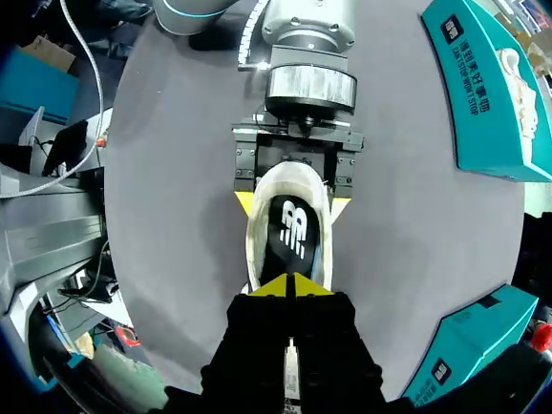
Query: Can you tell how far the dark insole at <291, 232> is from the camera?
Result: about 0.214m
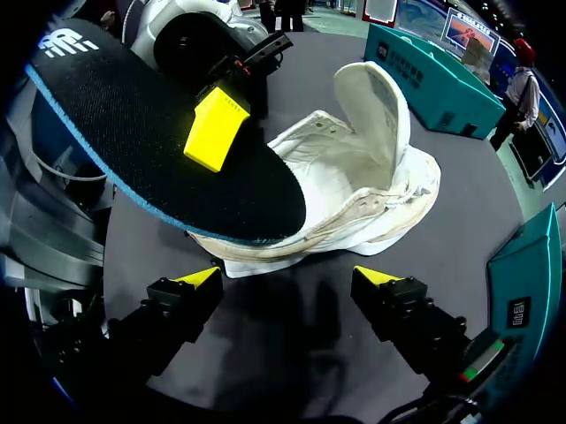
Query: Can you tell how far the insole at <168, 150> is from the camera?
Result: about 0.063m
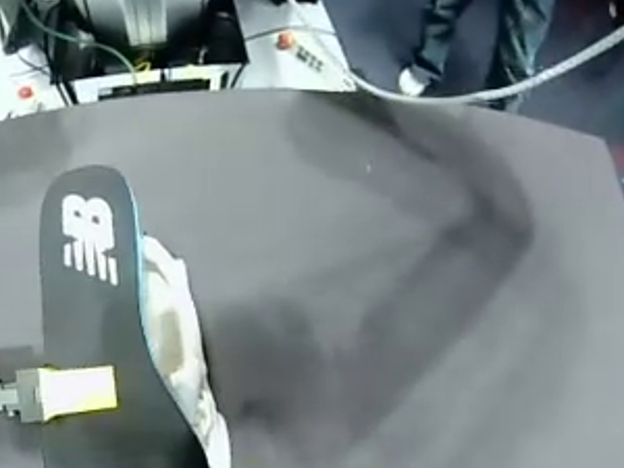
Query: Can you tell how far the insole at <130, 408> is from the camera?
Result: about 0.199m
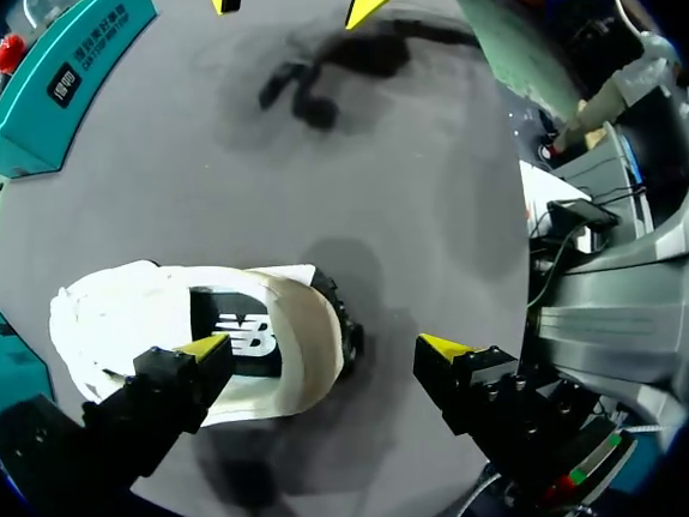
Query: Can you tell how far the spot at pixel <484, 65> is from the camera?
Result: about 0.277m
